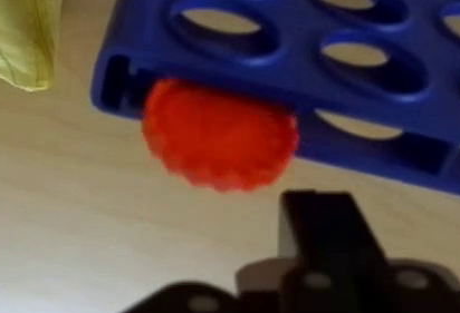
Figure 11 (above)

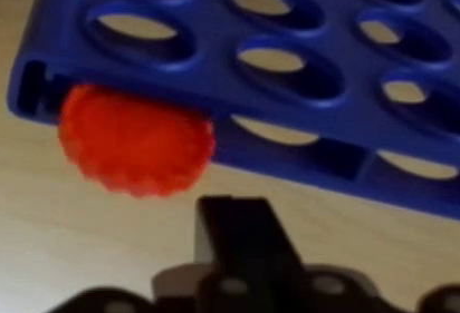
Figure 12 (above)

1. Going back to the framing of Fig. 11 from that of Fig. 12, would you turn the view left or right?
left
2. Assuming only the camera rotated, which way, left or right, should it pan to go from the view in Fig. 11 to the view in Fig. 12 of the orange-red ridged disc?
right
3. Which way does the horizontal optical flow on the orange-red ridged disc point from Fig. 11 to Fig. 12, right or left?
left
